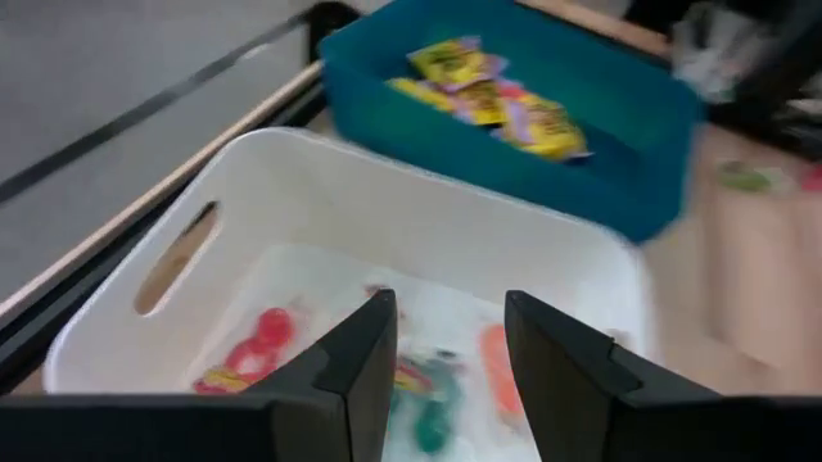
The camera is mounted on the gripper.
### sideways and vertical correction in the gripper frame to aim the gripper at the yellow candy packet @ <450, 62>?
2.1 cm right and 7.4 cm up

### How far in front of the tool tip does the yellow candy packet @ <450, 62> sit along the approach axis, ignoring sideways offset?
approximately 31.7 cm

